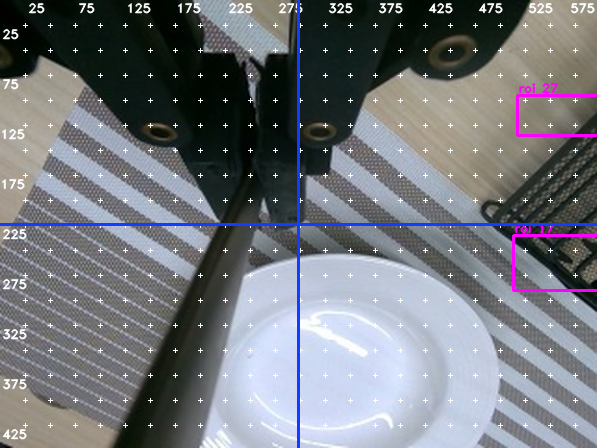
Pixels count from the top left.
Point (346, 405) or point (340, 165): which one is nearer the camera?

point (340, 165)

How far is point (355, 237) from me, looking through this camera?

approximately 25.1 cm

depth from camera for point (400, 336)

approximately 26.9 cm

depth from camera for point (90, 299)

approximately 26.9 cm

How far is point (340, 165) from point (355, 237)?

approximately 4.7 cm

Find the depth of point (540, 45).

approximately 21.0 cm

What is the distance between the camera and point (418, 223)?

approximately 24.8 cm

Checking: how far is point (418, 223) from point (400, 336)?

approximately 7.9 cm

